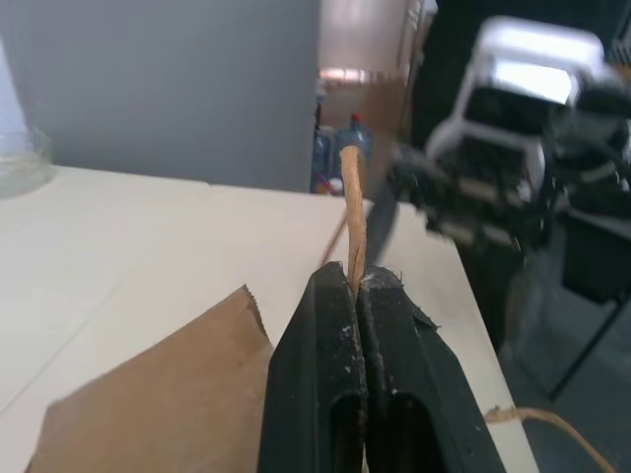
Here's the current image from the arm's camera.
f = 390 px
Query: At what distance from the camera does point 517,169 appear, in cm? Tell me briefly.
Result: The camera sees point 517,169 at a depth of 18.0 centimetres.
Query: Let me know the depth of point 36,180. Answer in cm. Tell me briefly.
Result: The distance from the camera to point 36,180 is 60.2 centimetres.
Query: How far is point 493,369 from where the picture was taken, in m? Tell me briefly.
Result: Point 493,369 sits 0.340 metres from the camera.
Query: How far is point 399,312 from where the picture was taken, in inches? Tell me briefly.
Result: From where the picture was taken, point 399,312 is about 2.8 inches away.
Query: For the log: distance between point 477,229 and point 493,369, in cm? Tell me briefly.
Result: The actual distance between point 477,229 and point 493,369 is close to 21.1 centimetres.
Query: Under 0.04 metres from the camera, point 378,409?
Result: no
